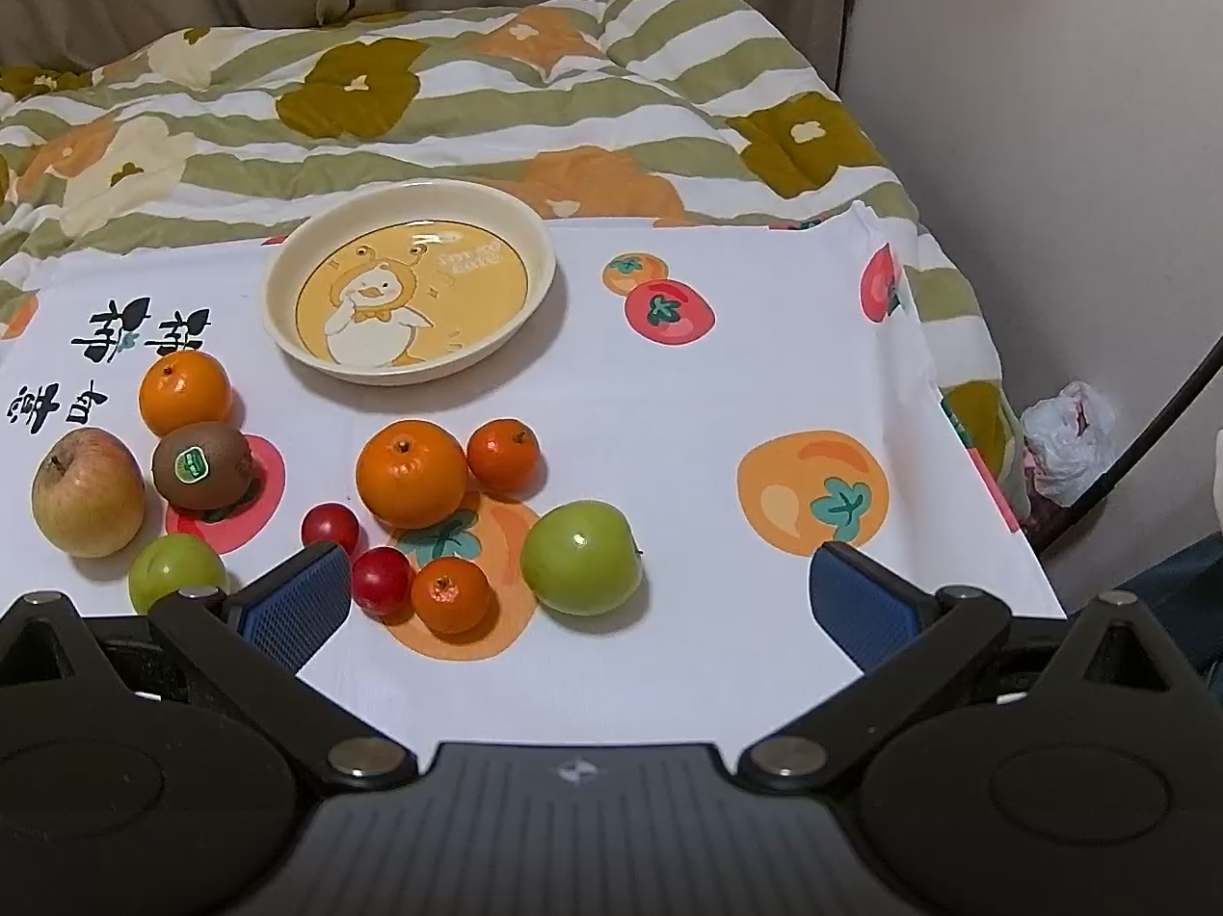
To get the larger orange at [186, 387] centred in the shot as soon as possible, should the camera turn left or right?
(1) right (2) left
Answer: 2
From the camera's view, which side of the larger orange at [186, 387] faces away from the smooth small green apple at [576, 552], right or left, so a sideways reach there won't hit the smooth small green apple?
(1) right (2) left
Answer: 2
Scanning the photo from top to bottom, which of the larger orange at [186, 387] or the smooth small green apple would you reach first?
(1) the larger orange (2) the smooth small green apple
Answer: 1
